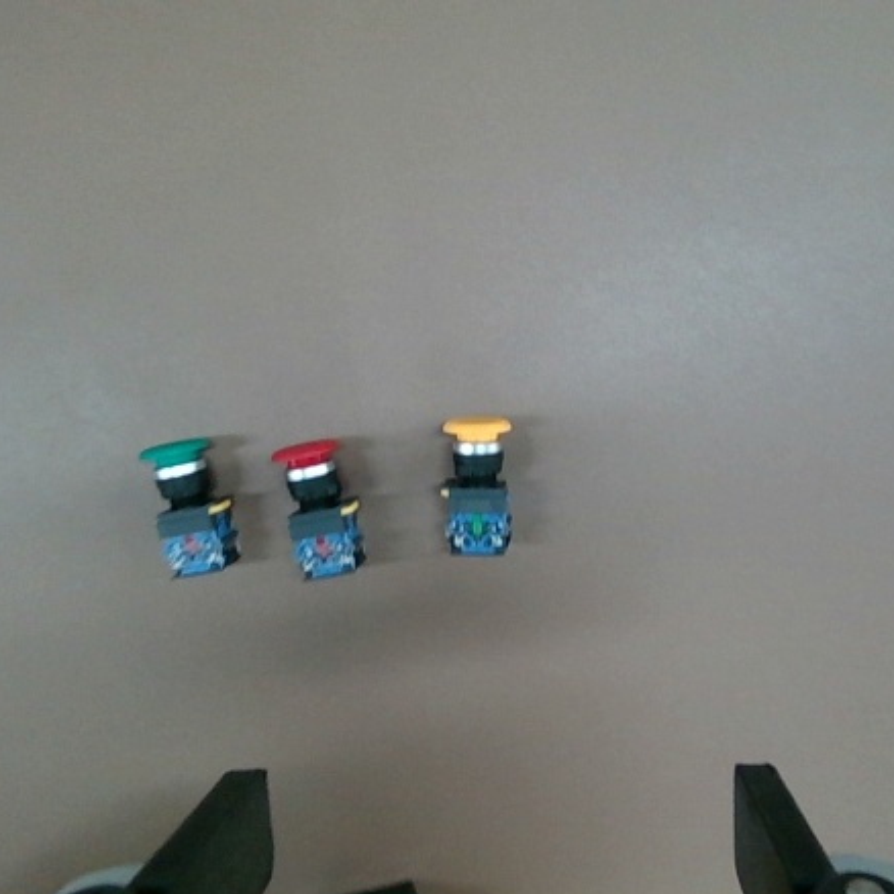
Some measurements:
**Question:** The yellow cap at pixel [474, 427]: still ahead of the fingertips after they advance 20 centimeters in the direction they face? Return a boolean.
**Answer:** True

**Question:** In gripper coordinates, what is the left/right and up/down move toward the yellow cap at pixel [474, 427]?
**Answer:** 3.1 centimeters left / 6.3 centimeters up

